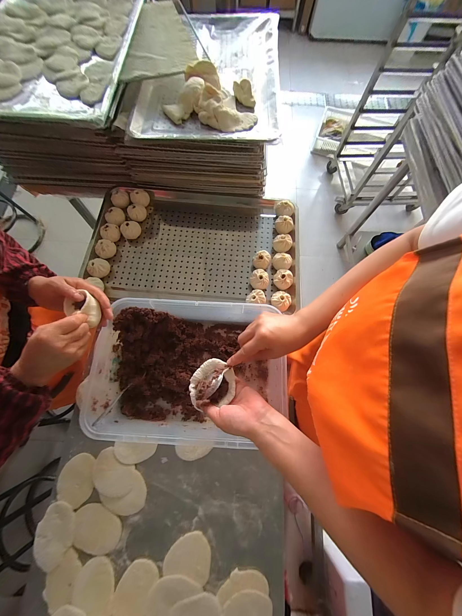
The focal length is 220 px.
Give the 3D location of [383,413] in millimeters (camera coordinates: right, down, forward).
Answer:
(128, 88, 182)

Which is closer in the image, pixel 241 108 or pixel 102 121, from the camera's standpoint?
pixel 102 121

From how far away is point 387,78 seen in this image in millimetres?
1145

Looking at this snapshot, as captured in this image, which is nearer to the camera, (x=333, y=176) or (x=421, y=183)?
(x=421, y=183)

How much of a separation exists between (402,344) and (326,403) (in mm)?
96

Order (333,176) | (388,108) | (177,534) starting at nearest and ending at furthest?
(177,534), (388,108), (333,176)

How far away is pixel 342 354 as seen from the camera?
9.38 inches

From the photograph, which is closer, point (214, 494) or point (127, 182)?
point (214, 494)

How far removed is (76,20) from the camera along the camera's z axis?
54.8 cm

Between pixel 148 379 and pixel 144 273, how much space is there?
279 millimetres

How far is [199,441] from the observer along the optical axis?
0.39m

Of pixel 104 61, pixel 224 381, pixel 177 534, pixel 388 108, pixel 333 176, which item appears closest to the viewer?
pixel 224 381

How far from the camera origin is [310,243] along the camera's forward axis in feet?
4.86

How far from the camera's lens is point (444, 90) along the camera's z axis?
743mm

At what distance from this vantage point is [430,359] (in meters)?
0.17

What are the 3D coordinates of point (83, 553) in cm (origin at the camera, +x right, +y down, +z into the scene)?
(-28.6, 47.6, 42.4)

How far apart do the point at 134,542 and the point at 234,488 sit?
218 millimetres

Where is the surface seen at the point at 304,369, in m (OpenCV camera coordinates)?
(0.125, 0.105, 0.372)

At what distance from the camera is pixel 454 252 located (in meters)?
0.19

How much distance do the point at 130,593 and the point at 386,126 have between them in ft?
7.58

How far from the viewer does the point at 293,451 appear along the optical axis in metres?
0.28

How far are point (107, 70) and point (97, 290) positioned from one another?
0.55 meters

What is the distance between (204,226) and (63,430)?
1.20 m
